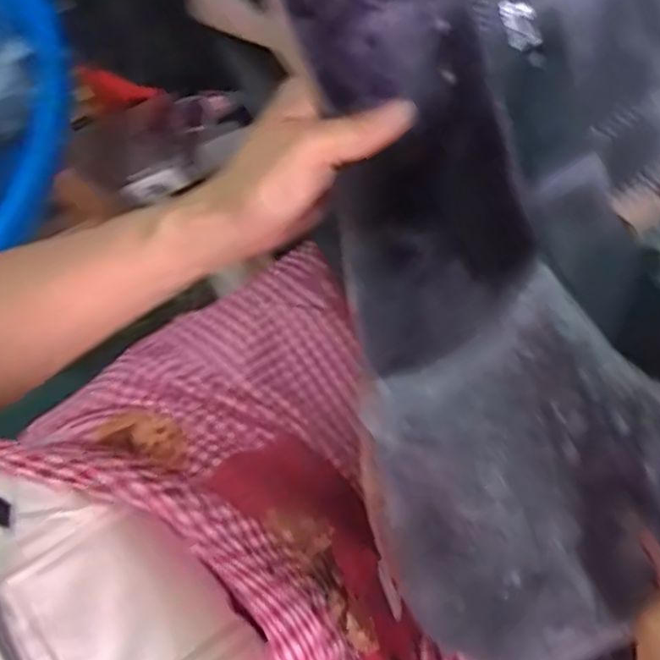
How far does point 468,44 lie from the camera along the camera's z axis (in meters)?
0.281

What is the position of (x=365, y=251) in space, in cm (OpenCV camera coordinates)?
(1.8, -3.8, 31.9)

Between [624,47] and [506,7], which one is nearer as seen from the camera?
[506,7]

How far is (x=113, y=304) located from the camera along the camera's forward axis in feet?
1.173

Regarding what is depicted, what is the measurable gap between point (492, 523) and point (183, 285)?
19.2 cm

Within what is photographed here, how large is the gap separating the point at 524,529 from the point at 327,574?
0.146m

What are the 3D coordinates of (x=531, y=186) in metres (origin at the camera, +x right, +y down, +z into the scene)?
(0.094, -0.066, 0.295)

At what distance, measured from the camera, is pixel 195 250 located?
33.9cm

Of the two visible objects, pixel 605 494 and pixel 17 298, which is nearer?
pixel 605 494

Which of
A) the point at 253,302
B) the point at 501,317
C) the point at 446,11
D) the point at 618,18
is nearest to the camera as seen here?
the point at 446,11

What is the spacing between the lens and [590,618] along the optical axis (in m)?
0.330

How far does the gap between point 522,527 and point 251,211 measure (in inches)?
7.71

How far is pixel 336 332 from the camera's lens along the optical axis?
0.530 m

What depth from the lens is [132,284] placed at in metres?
0.351

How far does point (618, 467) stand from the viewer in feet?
0.957

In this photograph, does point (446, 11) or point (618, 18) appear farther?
point (618, 18)

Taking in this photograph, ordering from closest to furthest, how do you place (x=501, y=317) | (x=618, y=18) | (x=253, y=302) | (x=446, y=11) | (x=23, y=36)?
1. (x=446, y=11)
2. (x=501, y=317)
3. (x=618, y=18)
4. (x=253, y=302)
5. (x=23, y=36)

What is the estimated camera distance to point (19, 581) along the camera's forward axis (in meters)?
0.224

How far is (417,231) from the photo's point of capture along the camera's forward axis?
0.309m

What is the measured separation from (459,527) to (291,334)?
0.791 ft

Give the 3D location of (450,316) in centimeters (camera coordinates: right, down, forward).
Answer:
(5.8, -0.7, 31.3)

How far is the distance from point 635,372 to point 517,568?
119 millimetres

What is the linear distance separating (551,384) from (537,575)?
95mm
